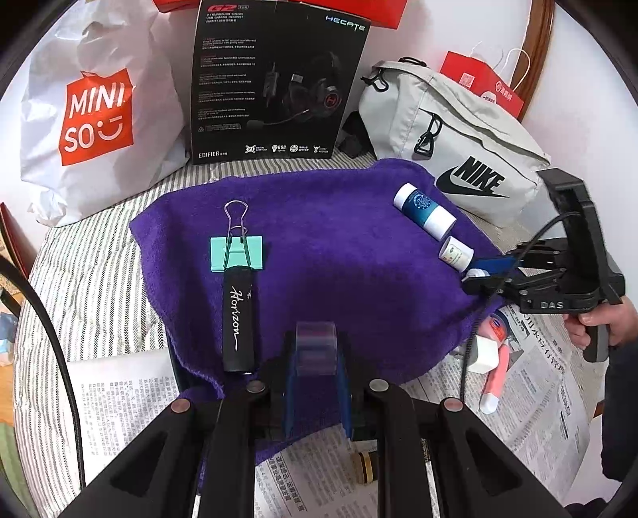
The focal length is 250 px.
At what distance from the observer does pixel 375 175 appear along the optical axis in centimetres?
27.6

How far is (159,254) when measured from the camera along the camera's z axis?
0.15m

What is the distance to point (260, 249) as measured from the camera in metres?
0.19

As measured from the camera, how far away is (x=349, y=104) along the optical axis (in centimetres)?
35.7

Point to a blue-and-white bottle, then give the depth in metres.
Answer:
(424, 210), 0.255 metres

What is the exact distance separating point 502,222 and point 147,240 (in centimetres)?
52.3

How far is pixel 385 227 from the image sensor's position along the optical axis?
0.850 ft

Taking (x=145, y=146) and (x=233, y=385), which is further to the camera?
(x=145, y=146)

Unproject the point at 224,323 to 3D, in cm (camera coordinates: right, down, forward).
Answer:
(-5.9, 3.0, 14.8)

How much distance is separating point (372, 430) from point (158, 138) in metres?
0.31

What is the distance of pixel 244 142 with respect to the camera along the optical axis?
0.28 metres

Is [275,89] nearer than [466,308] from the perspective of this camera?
No

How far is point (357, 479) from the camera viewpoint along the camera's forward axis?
0.11 m

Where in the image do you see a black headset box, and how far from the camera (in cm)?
(274, 80), 22.3 cm

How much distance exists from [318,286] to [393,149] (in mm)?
255

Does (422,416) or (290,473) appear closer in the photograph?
(422,416)

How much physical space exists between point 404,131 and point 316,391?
13.21 inches

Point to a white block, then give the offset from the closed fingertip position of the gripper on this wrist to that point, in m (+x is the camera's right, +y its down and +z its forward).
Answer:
[484, 354], offset (0.139, 0.029, 0.028)

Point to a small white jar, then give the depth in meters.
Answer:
[455,253], 0.226 meters

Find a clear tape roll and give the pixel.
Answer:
[316, 348]

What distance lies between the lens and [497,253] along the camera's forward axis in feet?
0.77

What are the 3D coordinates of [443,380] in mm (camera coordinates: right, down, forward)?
(103, 83, 166)

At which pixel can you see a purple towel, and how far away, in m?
[339,247], 0.225 m
